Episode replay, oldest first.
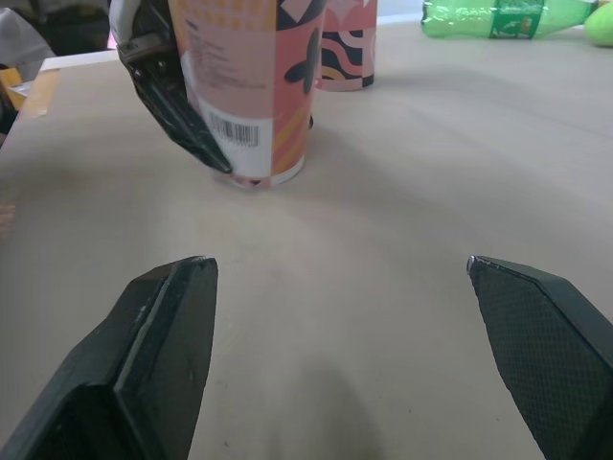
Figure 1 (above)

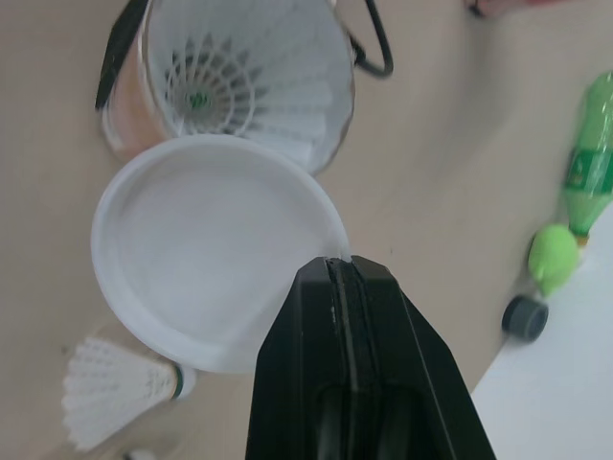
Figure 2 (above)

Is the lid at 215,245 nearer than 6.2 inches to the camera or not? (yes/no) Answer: Yes.
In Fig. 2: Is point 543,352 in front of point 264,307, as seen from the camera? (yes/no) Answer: No.
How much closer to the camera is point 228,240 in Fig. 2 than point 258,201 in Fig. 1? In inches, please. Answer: 3.9 inches.
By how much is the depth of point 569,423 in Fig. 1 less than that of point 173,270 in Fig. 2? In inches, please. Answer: 1.8 inches.
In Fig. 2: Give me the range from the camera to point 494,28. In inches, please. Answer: 14.5 inches.
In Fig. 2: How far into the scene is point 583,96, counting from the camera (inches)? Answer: 20.0 inches.
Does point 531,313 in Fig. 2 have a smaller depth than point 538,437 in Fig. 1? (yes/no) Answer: No.
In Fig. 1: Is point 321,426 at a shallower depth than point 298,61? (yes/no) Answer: Yes.
